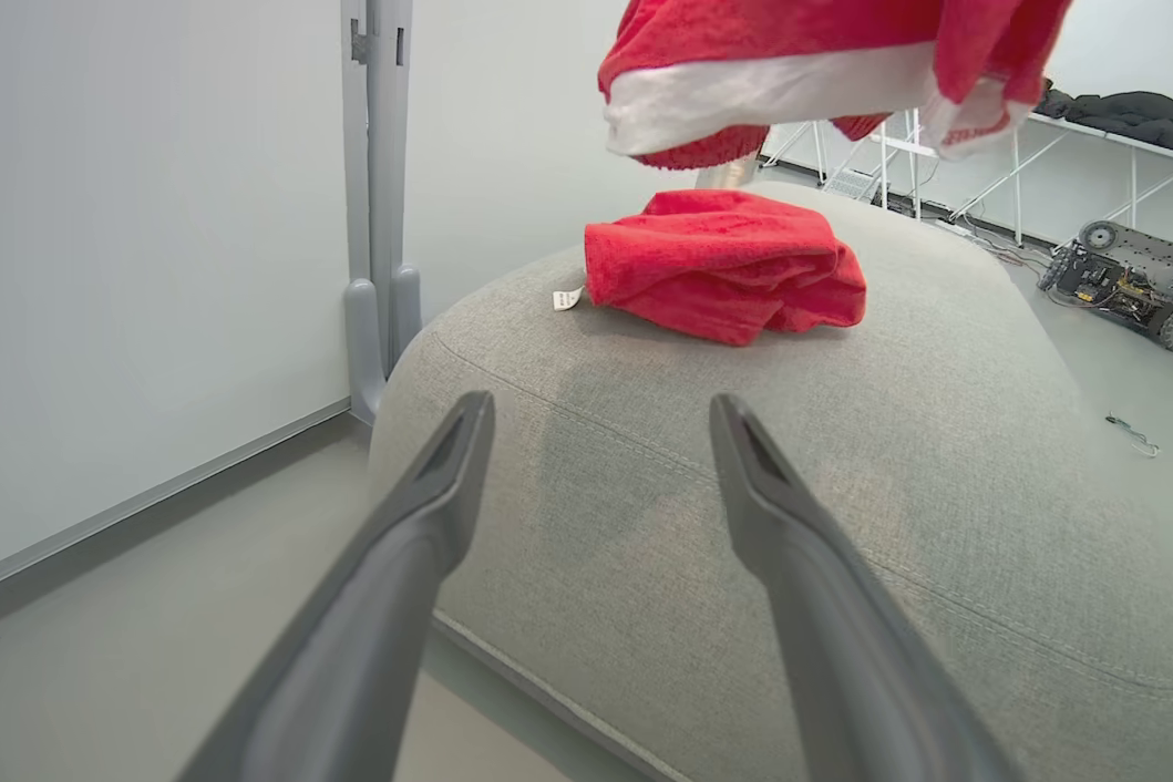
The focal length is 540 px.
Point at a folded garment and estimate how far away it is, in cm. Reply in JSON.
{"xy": [723, 265], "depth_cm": 34.3}
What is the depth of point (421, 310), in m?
0.74
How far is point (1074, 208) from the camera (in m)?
2.85
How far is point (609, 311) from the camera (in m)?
0.40
